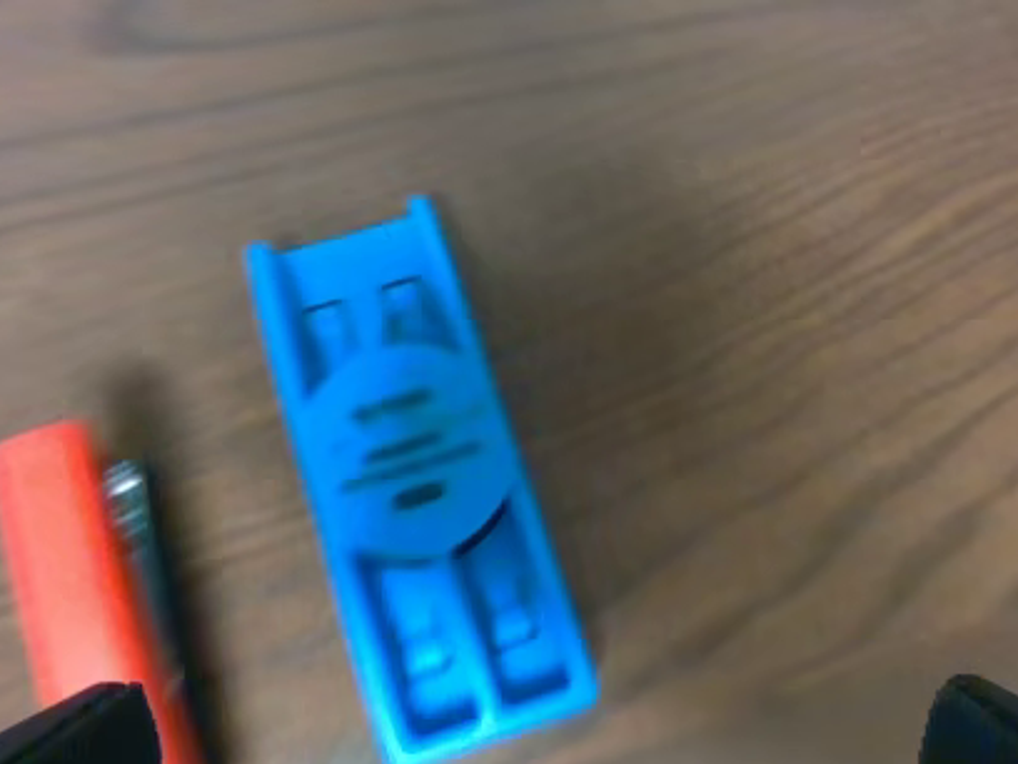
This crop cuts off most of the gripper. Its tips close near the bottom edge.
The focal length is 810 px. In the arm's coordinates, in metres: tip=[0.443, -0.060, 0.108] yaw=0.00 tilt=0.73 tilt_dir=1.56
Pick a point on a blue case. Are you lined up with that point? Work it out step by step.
Blue case: at (472, 662)
Going straight down, the gripper lands at: (531, 721)
Gap right in the image ≈ -0.013 m
Gap up in the image ≈ 0.013 m
Image right, in the arm's axes = (cos(yaw), sin(yaw)) = (cos(0.00), sin(0.00)) = (1.000, 0.000)
Image up, in the arm's axes = (-sin(yaw), cos(yaw)) = (0.000, 1.000)
Move = gap right × image right + gap up × image up = -0.013 × (1.000, 0.000) + 0.013 × (0.000, 1.000) = (-0.013, 0.013) m
Goal = tip + move = (0.443, -0.060) + (-0.013, 0.013) = (0.430, -0.047) m
Length of the move = √((-0.013)² + 0.013²) = 0.018 m
Lined up (within 0.02 m)? 0.018 < 0.02, so yes
